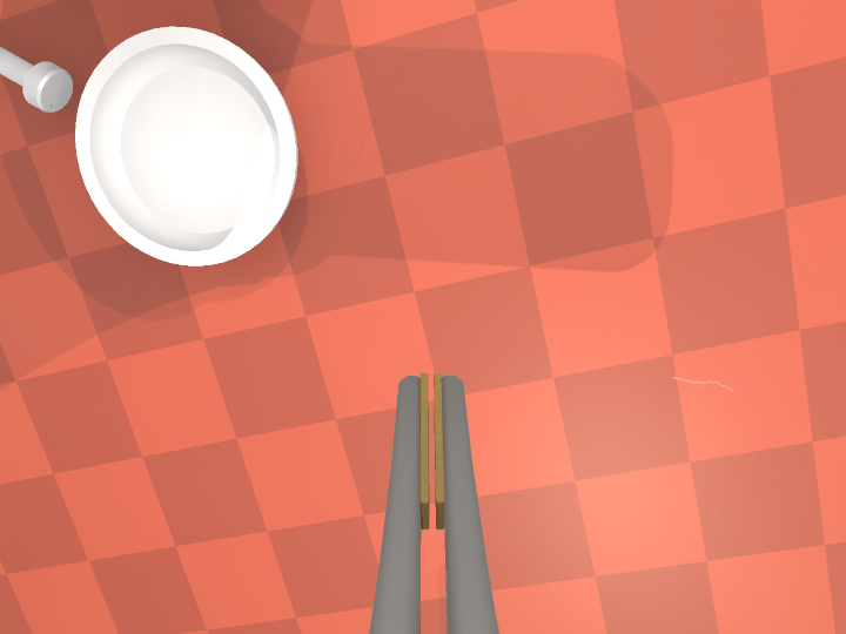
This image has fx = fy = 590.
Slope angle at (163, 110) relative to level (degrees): 0
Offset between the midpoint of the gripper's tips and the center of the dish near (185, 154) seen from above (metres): 0.08
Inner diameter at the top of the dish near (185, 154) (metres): 0.05
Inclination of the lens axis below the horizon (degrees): 75
